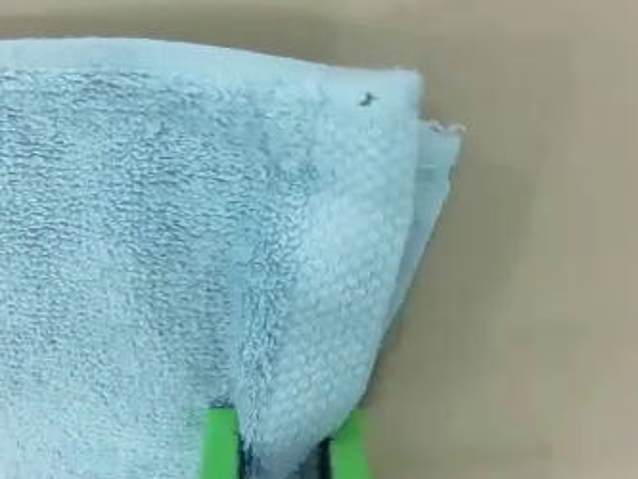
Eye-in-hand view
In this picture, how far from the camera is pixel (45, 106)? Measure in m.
About 0.132 m.
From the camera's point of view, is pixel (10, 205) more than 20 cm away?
No
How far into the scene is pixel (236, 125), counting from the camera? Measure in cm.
Roughly 12.9 cm from the viewpoint.
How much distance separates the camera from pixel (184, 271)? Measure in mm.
I'd say 141 mm.
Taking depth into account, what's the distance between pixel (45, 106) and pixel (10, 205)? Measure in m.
About 0.024 m apart.
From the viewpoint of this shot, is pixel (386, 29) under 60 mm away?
No
